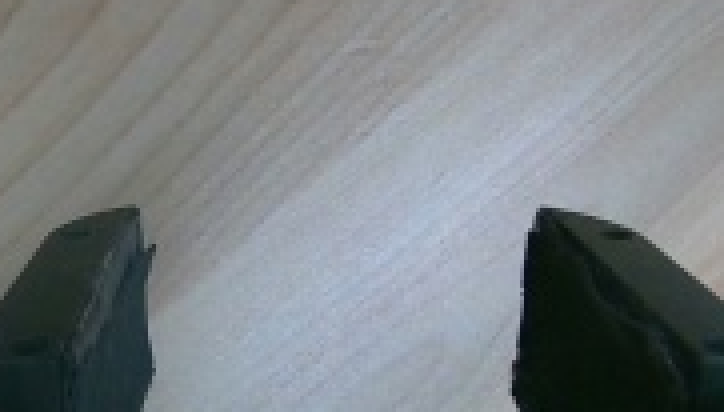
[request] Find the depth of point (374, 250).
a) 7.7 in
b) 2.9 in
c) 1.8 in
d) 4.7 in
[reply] a
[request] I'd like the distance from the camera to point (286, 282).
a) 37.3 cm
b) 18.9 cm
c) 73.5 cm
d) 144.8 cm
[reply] b
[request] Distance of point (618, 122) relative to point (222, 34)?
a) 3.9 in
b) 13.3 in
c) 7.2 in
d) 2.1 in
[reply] a
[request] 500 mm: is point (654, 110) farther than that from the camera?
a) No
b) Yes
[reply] a
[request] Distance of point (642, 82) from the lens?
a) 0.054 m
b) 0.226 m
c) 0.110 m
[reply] b
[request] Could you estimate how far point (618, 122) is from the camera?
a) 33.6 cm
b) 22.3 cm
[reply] b
